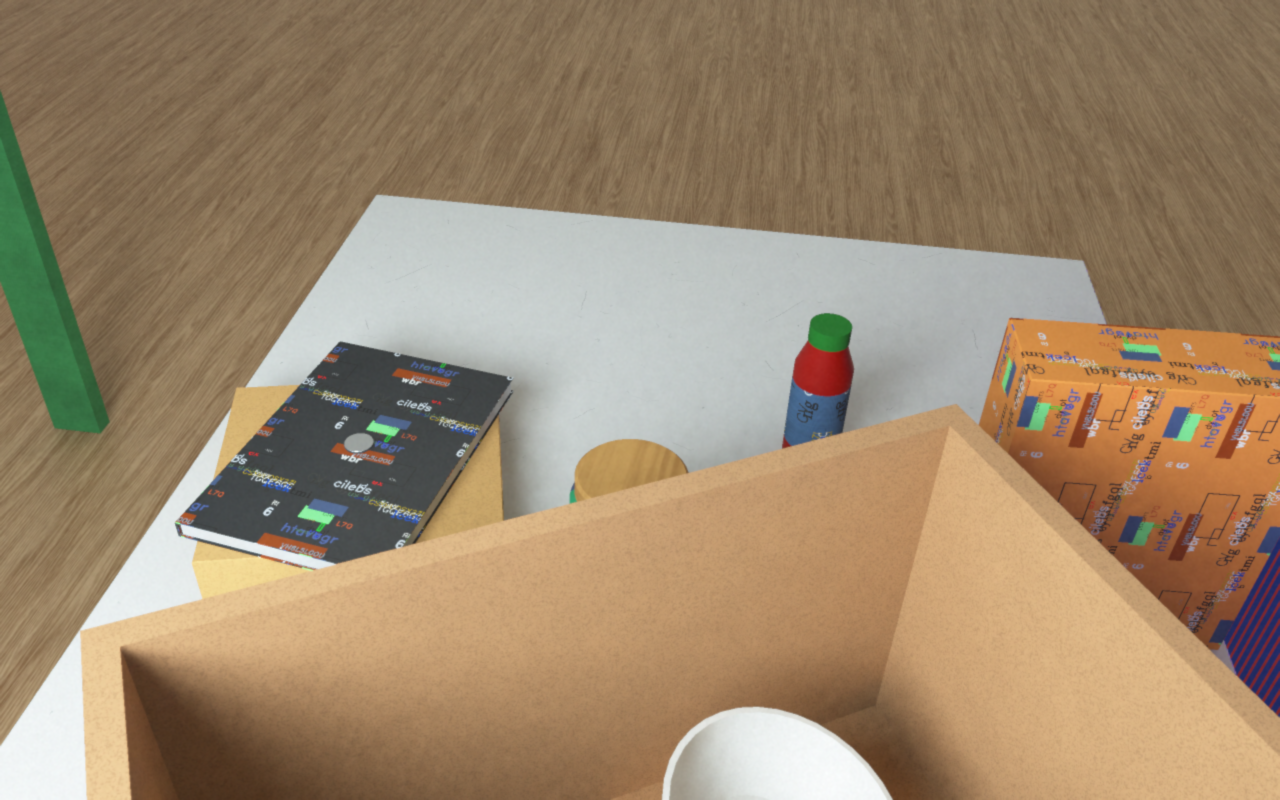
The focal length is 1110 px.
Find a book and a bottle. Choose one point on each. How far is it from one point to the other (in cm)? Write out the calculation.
Book: pixel (337, 489), depth ≈ 73.6 cm
Bottle: pixel (820, 382), depth ≈ 79.5 cm
Difference across the image ≈ 33.7 cm
Depth difference = 79.5 − 73.6 = 5.9 cm
Straight-line distance = √(difference across the image² + depth difference²) = √(33.7² + 5.9²) = 34.2 cm
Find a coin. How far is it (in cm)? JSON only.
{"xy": [358, 443], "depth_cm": 77.0}
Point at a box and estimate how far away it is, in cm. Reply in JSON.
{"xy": [1152, 450], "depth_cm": 62.2}
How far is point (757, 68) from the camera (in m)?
3.167
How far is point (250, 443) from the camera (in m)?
0.769
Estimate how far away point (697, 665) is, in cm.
57.1
